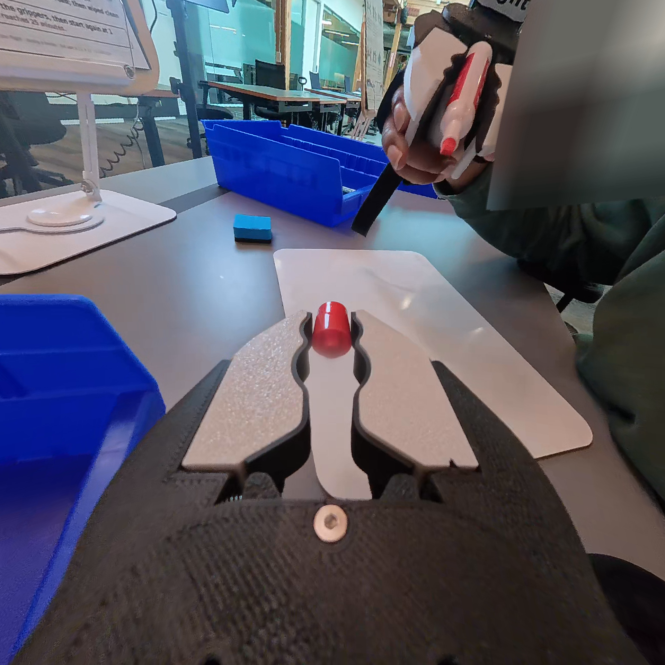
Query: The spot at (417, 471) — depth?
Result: Its depth is about 63 millimetres.
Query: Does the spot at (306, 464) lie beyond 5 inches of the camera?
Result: Yes.
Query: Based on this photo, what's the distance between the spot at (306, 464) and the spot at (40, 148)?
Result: Estimated: 4096 millimetres.
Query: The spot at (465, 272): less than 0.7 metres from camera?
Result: Yes.
